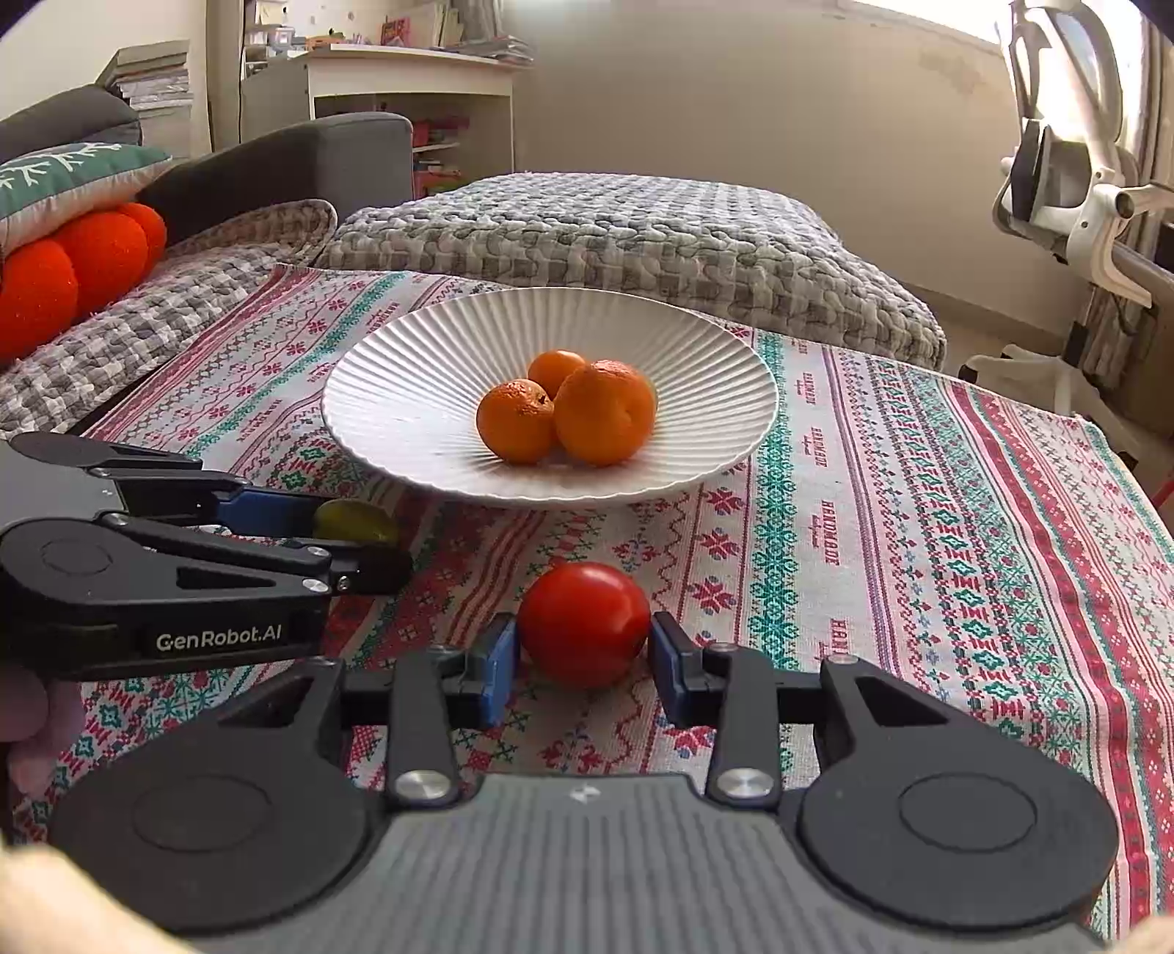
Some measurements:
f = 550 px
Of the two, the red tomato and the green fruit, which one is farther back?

The green fruit

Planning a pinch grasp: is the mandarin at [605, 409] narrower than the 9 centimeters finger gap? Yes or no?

Yes

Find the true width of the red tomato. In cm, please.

3.2 centimeters

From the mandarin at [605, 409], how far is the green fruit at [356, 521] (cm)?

10.2 centimeters

